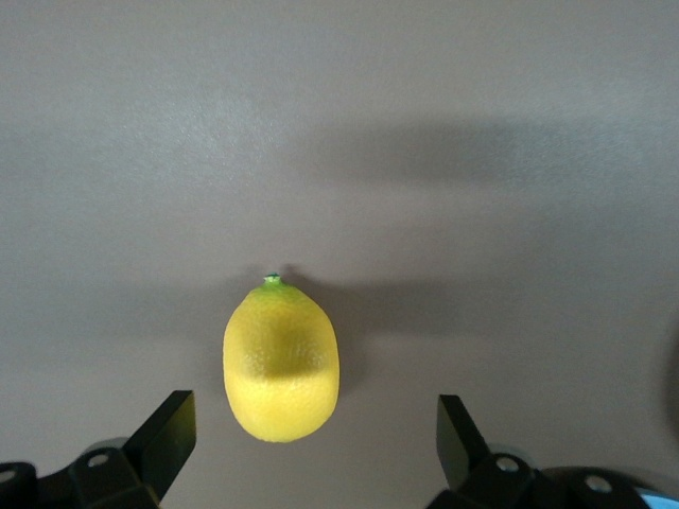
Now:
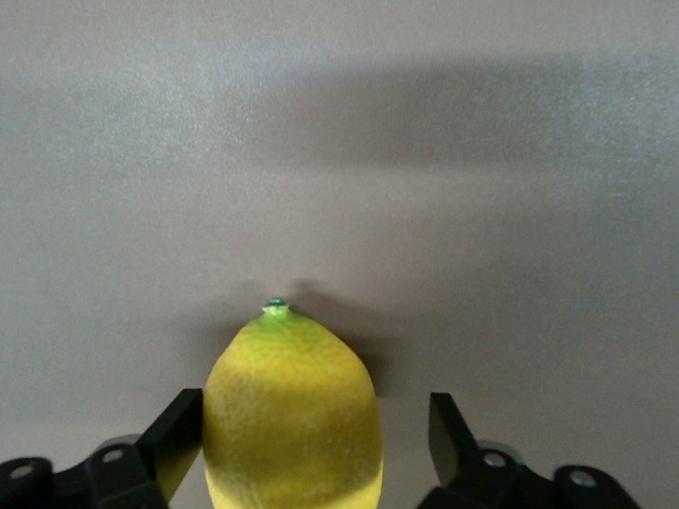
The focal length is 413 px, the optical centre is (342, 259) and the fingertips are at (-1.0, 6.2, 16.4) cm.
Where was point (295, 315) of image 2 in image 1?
[284, 283]
